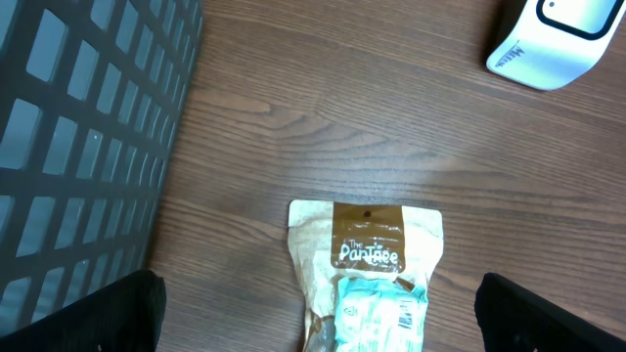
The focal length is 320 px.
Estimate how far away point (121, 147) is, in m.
0.198
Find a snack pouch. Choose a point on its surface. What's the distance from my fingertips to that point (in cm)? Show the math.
Where the fingertips would meet: pixel (310, 289), depth ~ 9.5 cm
Snack pouch: pixel (366, 248), depth ~ 29.6 cm
Ahead = object depth - fingertip depth = 29.6 - 9.5 = 20.1 cm
Right of the fingertips ~ 5.0 cm
Down from the fingertips ~ 3.3 cm
Total distance = sqrt(ahead**2 + right**2 + down**2) = sqrt(20.1**2 + 5.0**2 + 3.3**2) = 21.0 cm
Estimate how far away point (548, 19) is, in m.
0.297
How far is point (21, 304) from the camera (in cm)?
13.9
